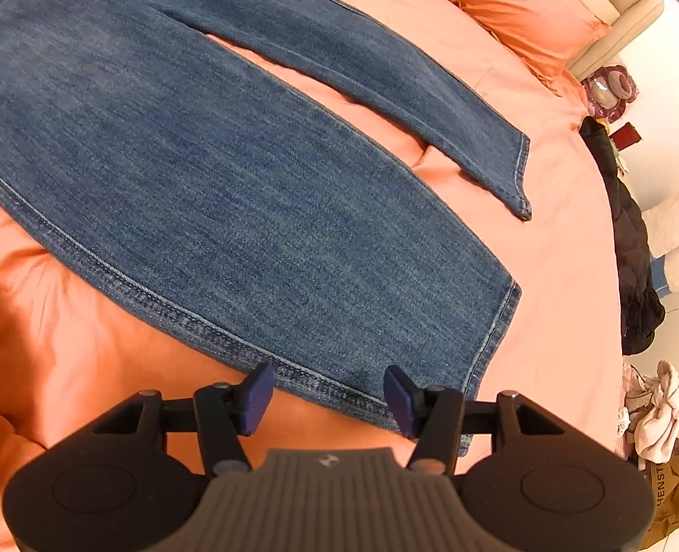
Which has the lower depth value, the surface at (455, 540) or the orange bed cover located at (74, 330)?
surface at (455, 540)
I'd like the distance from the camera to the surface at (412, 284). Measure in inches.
9.5
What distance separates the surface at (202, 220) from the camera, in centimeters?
18.8
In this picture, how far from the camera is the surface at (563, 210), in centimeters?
40.5
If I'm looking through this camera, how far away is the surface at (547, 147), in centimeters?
45.1
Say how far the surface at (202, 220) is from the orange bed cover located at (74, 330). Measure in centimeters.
10.3
